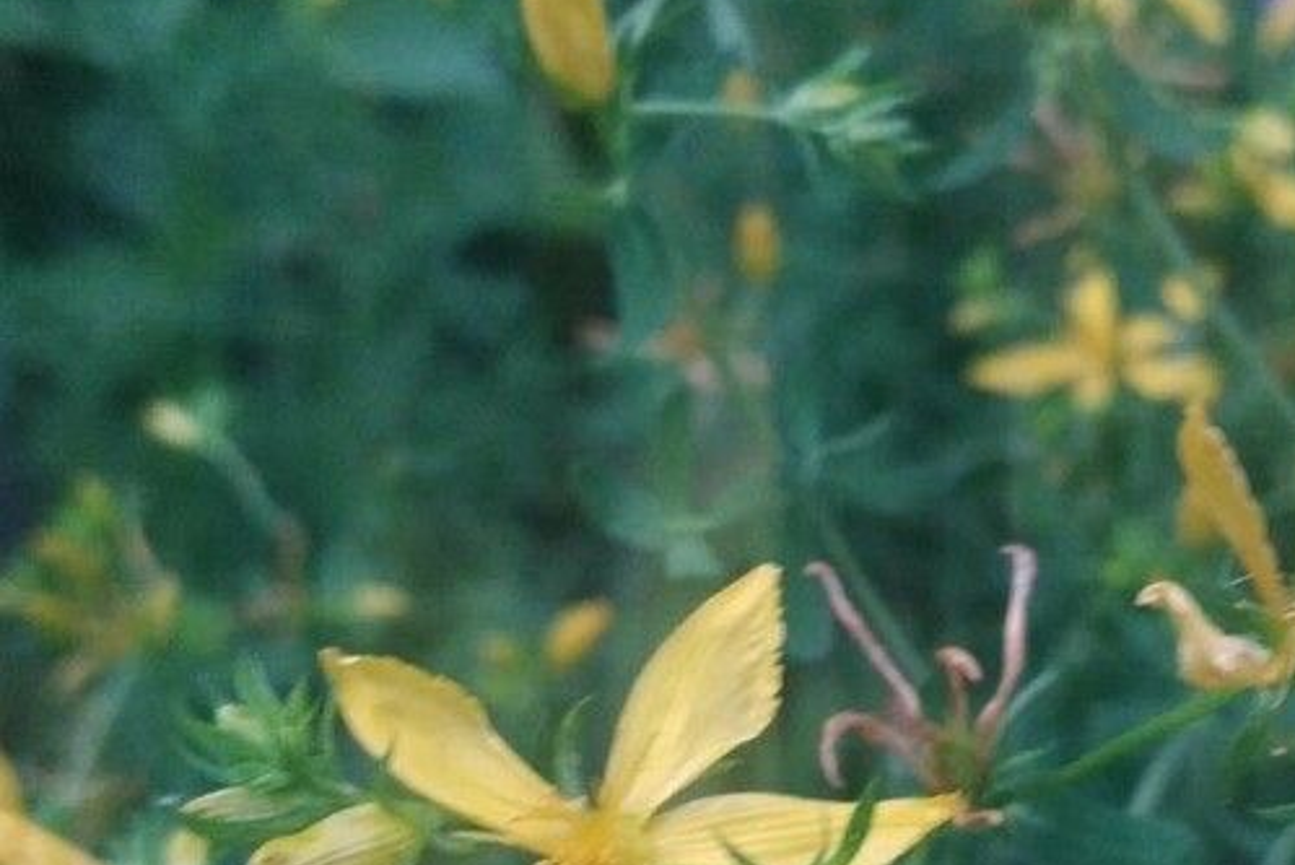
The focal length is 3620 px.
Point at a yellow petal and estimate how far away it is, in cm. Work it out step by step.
Location: (787, 832)
Edge pixels: (650, 840), (961, 809)
Span in the image = √((961 - 650)² + (840 - 809)²) = 313 px
Real span ≈ 1.1 cm
Depth = focal length · real span / span in the image = 3620 · 1.1 / 313 = 12.7 cm
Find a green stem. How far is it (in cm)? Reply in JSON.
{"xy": [1104, 754], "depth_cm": 12.5}
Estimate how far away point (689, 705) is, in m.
0.13
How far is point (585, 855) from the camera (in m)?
0.13
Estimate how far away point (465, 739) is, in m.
0.13
